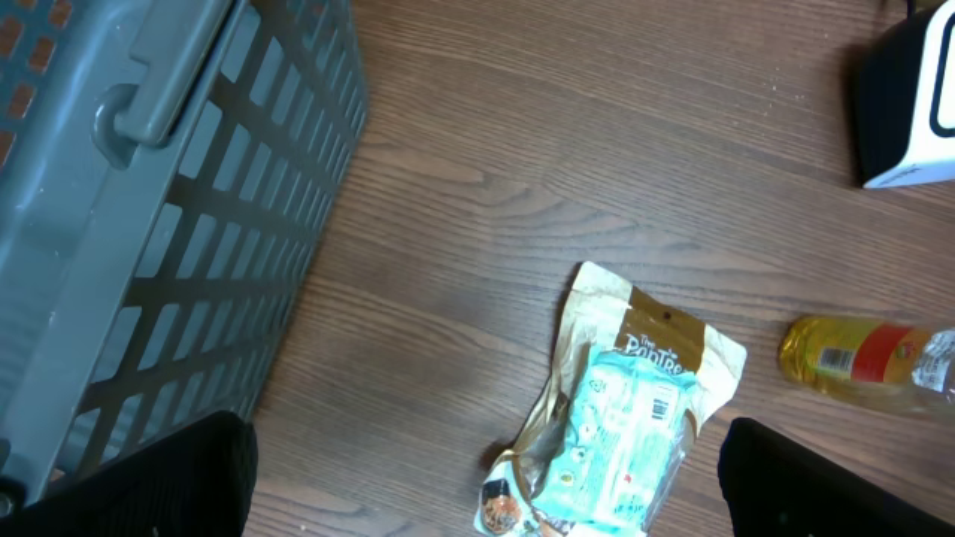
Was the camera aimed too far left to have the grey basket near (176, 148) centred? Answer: no
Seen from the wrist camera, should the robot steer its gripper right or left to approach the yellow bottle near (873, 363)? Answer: right
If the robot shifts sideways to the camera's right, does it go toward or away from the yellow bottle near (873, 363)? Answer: toward
